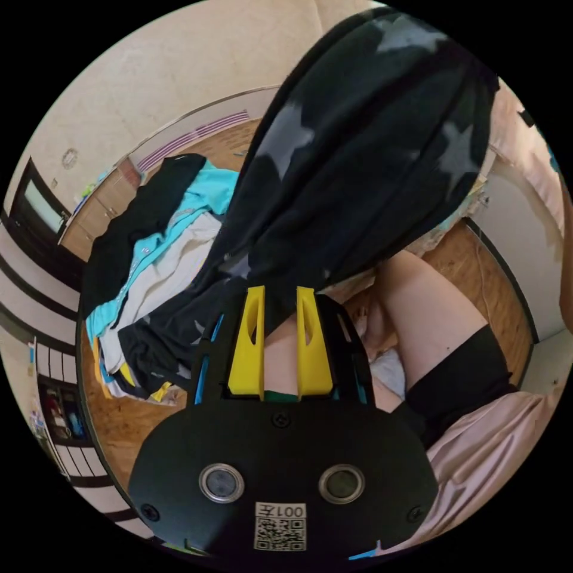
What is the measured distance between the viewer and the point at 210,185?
42.0 centimetres

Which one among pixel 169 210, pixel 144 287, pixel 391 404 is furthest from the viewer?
pixel 169 210

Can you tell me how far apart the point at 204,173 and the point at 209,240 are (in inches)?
10.40

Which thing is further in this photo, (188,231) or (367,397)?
(188,231)

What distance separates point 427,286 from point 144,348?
0.570m

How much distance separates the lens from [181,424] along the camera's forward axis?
40 millimetres

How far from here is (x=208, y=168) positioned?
0.418 meters

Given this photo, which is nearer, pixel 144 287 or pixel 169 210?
pixel 144 287

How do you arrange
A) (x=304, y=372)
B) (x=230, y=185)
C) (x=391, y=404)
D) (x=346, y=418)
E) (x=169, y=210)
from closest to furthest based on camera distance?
(x=346, y=418) → (x=304, y=372) → (x=391, y=404) → (x=169, y=210) → (x=230, y=185)

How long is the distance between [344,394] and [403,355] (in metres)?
0.316

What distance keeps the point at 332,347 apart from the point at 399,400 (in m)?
0.251

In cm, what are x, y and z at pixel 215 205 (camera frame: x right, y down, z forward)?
(-20.7, -23.9, 41.4)

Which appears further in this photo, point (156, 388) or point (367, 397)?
point (156, 388)

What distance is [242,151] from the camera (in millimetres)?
707

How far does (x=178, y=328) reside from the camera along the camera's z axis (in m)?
0.258

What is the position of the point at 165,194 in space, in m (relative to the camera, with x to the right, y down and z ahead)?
(-0.348, -0.269, 0.350)

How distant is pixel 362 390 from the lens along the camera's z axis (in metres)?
0.060

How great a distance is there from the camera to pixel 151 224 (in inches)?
12.88

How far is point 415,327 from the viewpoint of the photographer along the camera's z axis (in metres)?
0.255

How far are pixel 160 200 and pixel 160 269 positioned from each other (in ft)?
0.694

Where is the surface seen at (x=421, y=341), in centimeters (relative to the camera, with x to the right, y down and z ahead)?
(23.8, 9.2, 23.5)

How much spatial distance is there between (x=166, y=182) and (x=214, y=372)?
1.844 feet

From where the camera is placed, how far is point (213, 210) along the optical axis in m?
0.416
